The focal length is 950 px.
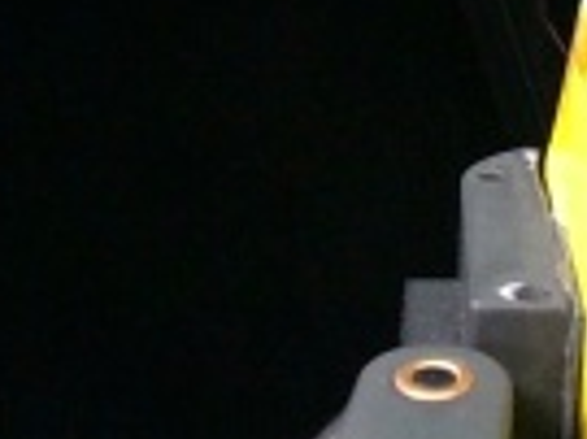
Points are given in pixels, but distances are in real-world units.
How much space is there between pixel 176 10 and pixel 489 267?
1015mm

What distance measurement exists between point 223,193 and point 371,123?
23.9 cm

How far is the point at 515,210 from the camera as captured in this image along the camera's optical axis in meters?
0.098

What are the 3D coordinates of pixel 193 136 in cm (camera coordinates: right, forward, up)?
(-10.7, 108.4, 9.4)

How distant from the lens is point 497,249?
0.291 feet

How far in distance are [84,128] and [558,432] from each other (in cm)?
96.6

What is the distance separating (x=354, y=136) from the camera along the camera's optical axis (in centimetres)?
122.1

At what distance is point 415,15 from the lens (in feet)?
4.161

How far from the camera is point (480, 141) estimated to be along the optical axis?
1.373m

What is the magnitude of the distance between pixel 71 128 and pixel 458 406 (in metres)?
0.968

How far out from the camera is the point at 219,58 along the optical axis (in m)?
1.097

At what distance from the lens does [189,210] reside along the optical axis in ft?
3.565

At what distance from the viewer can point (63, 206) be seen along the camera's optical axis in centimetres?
100.2

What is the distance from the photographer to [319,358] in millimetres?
1211

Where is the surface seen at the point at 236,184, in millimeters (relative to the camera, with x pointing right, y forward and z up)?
(-60, 1119, 42)

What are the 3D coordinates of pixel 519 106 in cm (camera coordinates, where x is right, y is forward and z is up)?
(32.1, 130.3, 16.0)
